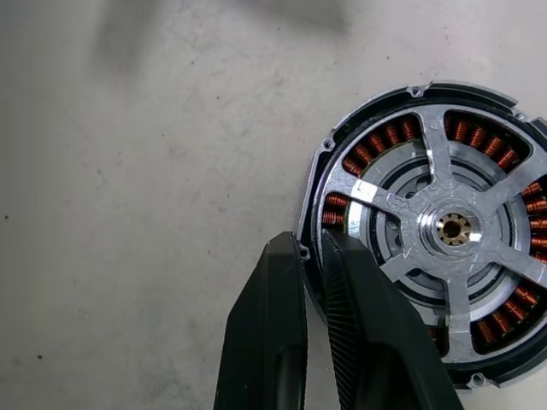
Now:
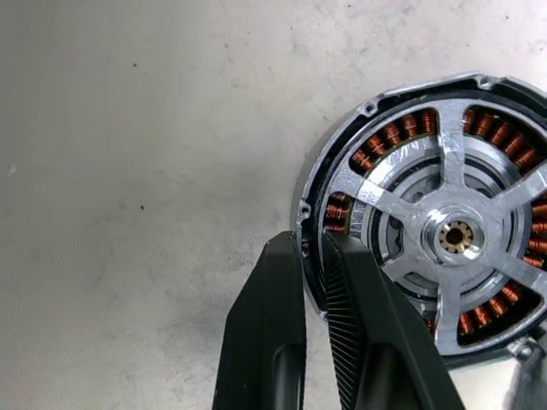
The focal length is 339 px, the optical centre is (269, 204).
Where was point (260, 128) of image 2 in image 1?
[171, 223]
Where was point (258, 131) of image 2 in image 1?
[169, 226]
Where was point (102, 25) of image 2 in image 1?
out of view
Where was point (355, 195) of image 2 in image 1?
moved
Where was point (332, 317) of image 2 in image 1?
on the gripper
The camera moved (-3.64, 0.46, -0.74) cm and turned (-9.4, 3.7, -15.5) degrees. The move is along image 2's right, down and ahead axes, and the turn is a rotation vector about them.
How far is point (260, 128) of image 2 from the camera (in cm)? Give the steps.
Same point in image 1: (171, 223)
Lens distortion: small
With the camera's turn undone = (171, 223) rotated by (9.4, -3.7, 15.5) degrees = (152, 137)
Parallax in x = 152 - 260 = -108 px
Pixels from centre = 152 - 269 = -117 px
Depth = (focal length · move right - pixels from centre · move ahead) / parallax = (339 · (-3.64) - (-117) · (-0.74)) / (-108) = (-1233.96 - 86.58) / (-108) = -1320.54 / (-108) = 12.2 cm
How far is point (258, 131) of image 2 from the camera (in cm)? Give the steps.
Same point in image 1: (169, 226)
Lens distortion: small
With the camera's turn undone = (169, 226) rotated by (9.4, -3.7, 15.5) degrees = (149, 139)
Parallax in x = 149 - 258 = -109 px
Pixels from centre = 149 - 269 = -120 px
Depth = (focal length · move right - pixels from centre · move ahead) / parallax = (339 · (-3.64) - (-120) · (-0.74)) / (-109) = (-1233.96 - 88.8) / (-109) = -1322.76 / (-109) = 12.1 cm
